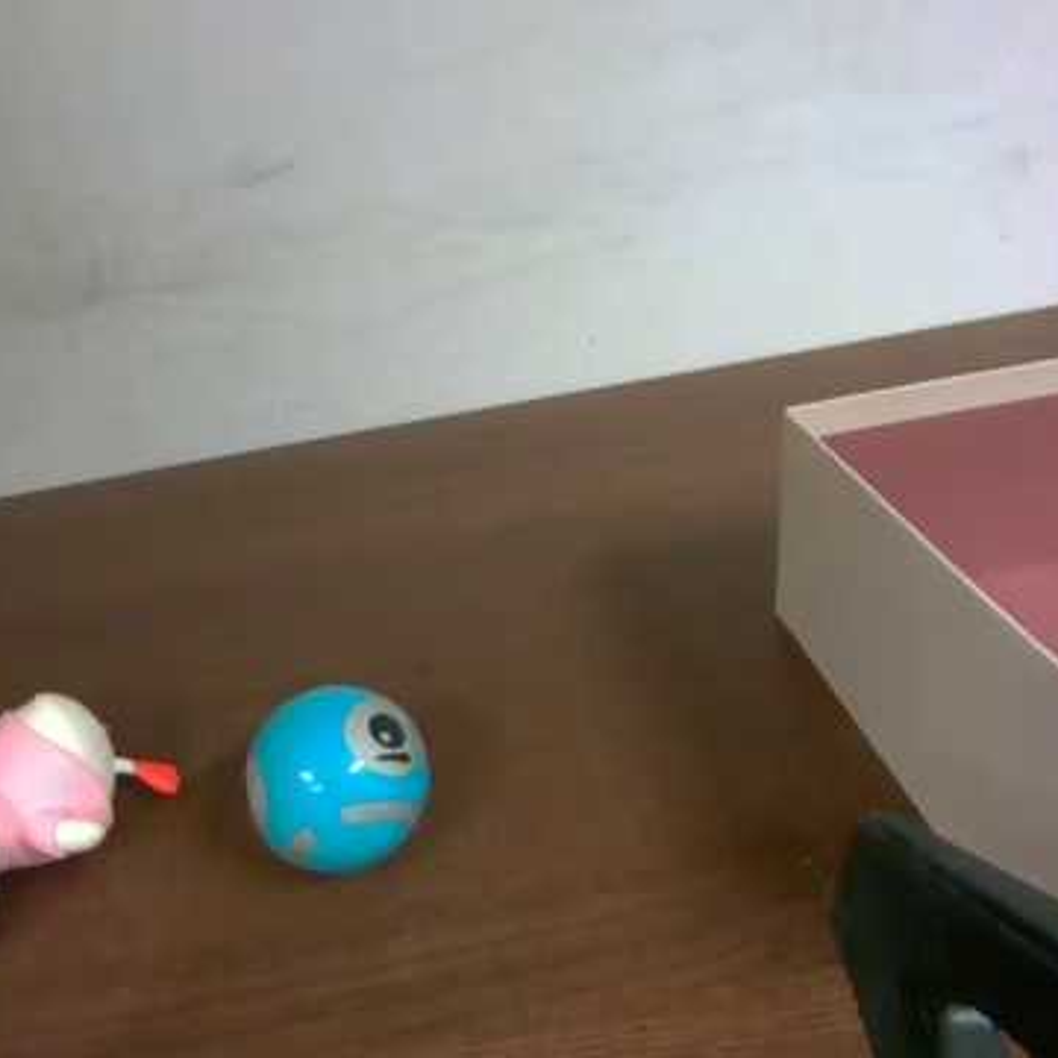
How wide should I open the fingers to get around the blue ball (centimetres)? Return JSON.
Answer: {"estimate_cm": 5.6}
